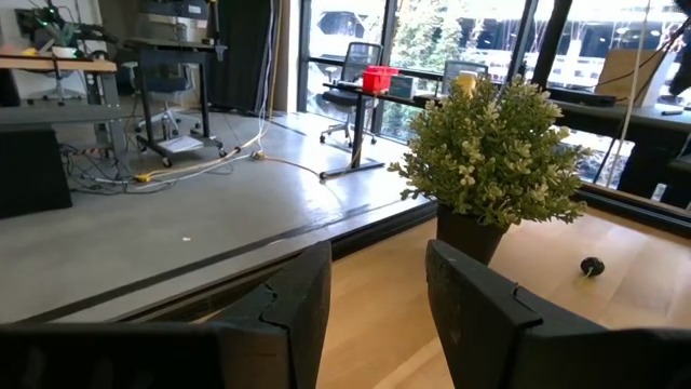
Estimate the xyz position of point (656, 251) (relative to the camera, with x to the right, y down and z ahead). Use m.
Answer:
(0.448, 0.078, 0.503)

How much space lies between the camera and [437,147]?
349 millimetres

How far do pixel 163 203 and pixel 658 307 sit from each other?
2157mm

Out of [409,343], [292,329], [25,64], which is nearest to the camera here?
[292,329]

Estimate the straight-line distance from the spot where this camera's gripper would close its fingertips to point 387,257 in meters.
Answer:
0.32

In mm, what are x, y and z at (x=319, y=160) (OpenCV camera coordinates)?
(-245, -308, 2888)

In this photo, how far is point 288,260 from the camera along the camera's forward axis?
0.38m

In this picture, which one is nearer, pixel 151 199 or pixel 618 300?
pixel 618 300

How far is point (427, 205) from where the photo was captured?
52.9cm

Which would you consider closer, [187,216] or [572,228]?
[572,228]

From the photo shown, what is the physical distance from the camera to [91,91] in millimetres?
1959

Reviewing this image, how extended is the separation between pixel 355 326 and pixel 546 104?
268mm

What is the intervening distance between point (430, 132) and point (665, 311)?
32.1cm

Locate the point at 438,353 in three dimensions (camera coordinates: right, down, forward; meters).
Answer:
(0.076, 0.131, 0.293)

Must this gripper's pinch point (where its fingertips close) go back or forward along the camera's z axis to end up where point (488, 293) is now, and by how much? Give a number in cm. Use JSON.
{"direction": "back", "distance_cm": 3.9}

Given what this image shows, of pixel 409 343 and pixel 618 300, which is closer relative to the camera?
pixel 409 343

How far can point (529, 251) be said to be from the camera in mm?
467

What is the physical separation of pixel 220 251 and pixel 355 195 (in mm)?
1014

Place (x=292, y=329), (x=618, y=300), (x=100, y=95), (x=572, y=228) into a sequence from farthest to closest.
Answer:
(x=100, y=95)
(x=572, y=228)
(x=618, y=300)
(x=292, y=329)

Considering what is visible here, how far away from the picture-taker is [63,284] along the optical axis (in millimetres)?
1348

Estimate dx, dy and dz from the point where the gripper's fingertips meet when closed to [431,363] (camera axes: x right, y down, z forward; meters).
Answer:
(0.057, 0.116, 0.173)

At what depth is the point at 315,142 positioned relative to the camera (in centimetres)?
339.3

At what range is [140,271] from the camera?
146.1 cm

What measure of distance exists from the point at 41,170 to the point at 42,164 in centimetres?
2.8

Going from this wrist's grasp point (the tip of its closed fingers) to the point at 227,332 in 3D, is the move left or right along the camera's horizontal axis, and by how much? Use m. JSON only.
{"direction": "left", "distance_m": 0.023}

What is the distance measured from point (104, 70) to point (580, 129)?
2.04 metres

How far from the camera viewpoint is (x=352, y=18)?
3504 mm
